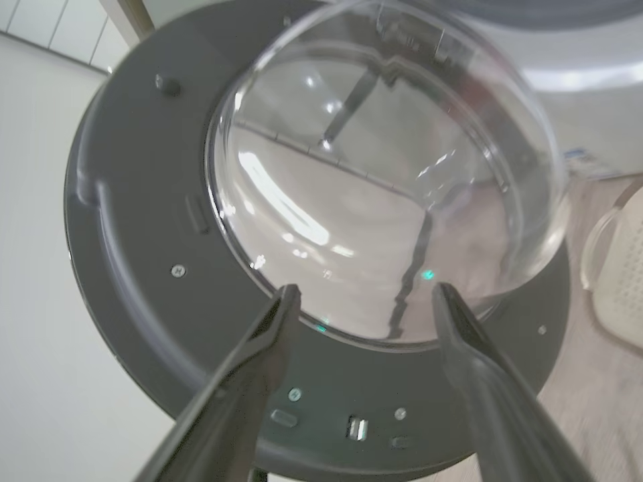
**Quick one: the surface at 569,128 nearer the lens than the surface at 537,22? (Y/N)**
N

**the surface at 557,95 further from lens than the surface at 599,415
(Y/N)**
N

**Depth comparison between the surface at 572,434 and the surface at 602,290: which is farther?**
the surface at 572,434

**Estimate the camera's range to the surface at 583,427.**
48cm

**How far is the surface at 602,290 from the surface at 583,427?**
26cm

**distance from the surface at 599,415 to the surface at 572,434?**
6cm

